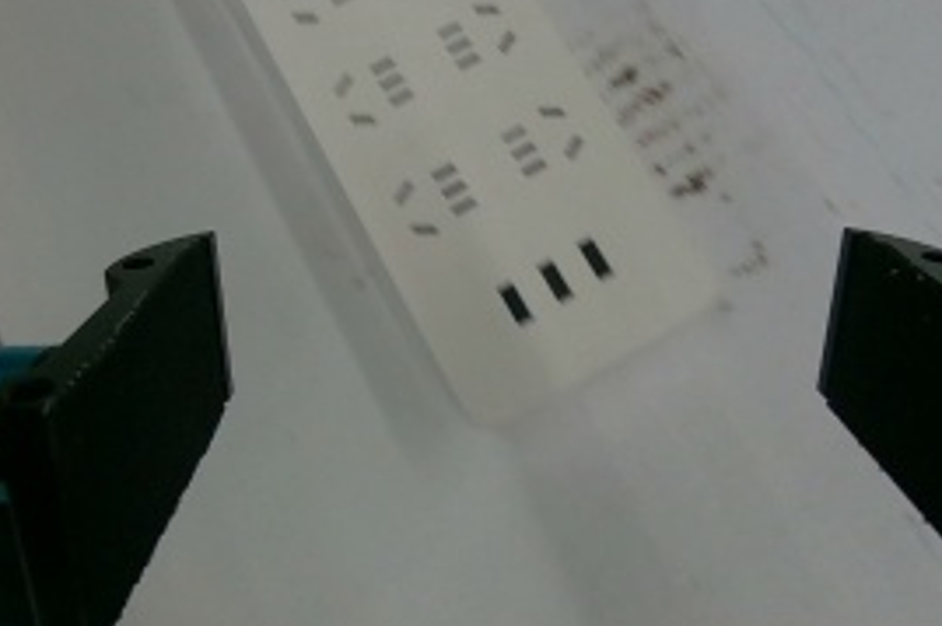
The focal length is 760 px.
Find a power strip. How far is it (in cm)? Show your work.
Pixel: (544, 267)
Edges: (332, 169), (556, 38)
Span in the image = √((556 − 332)² + (169 − 38)²) = 259 px
True span ≈ 8.3 cm
Depth = focal length × true span ÷ span in the image = 760 × 8.3 ÷ 259 = 24.4 cm
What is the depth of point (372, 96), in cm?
24.5
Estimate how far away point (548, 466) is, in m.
0.243
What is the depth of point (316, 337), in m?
0.256
